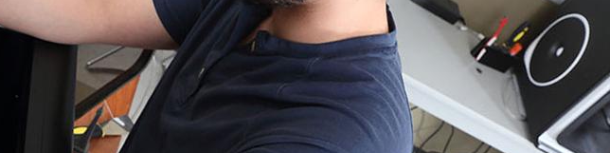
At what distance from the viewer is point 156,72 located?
5.24 ft

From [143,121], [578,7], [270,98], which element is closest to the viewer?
[270,98]

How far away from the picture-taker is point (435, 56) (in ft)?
7.11

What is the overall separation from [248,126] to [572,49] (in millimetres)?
1419

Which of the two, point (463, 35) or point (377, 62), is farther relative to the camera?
point (463, 35)

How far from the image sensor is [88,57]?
3.42 ft

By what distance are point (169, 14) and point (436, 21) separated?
1372mm

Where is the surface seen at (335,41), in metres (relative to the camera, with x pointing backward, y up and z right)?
(-0.84, 0.03, 0.03)

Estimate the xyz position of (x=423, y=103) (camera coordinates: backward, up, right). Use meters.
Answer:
(-2.11, -0.06, 0.29)

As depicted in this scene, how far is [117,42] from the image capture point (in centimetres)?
101

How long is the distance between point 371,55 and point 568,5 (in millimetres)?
1424

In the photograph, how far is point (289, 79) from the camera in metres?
0.82

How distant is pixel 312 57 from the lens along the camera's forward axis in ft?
2.71

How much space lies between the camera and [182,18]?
1.02 m

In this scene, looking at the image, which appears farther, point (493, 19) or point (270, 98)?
point (493, 19)

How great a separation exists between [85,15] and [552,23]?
1498 mm

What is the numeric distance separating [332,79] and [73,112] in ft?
0.79

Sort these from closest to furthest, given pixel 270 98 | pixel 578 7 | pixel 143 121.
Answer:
pixel 270 98
pixel 143 121
pixel 578 7

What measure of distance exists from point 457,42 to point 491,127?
0.88 ft

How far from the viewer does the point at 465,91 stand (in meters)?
2.13

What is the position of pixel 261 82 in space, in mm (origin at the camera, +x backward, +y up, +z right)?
(-836, -5, -43)

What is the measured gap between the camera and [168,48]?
110cm
